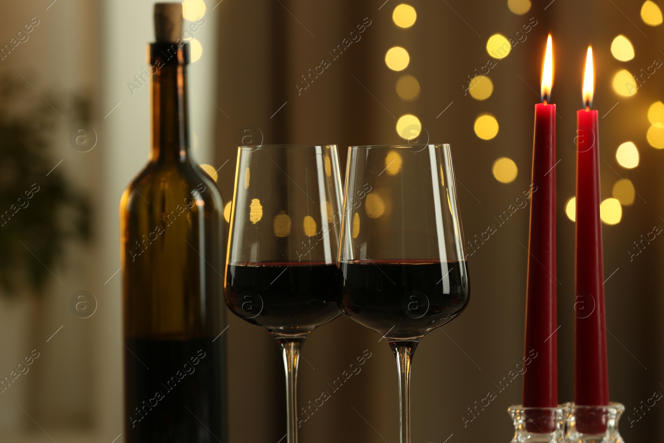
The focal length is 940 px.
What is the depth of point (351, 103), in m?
1.044
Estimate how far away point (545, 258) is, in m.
0.620
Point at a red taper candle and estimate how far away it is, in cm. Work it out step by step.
Location: (587, 262)
Edges: (587, 50), (590, 429)
Size in pixels = sqrt((590 - 587)^2 + (429 - 50)^2) = 379 px
Real size ≈ 25.1 cm
Depth = focal length * real size / size in pixels = 940 * 25.1 / 379 = 62.3 cm
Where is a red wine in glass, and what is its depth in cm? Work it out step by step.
Location: (404, 294)
Edges: (342, 297), (469, 293)
Size in pixels = sqrt((469 - 342)^2 + (297 - 293)^2) = 127 px
Real size ≈ 8.6 cm
Depth = focal length * real size / size in pixels = 940 * 8.6 / 127 = 63.7 cm
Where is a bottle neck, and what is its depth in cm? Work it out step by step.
Location: (169, 104)
Edges: (169, 44), (171, 161)
Size in pixels = sqrt((171 - 169)^2 + (161 - 44)^2) = 117 px
Real size ≈ 10.2 cm
Depth = focal length * real size / size in pixels = 940 * 10.2 / 117 = 81.9 cm
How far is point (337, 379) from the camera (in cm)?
106.8
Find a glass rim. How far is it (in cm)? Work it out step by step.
Location: (402, 145)
Edges: (348, 147), (449, 144)
Size in pixels = sqrt((449 - 348)^2 + (147 - 144)^2) = 101 px
Real size ≈ 7.0 cm
Depth = focal length * real size / size in pixels = 940 * 7.0 / 101 = 65.1 cm
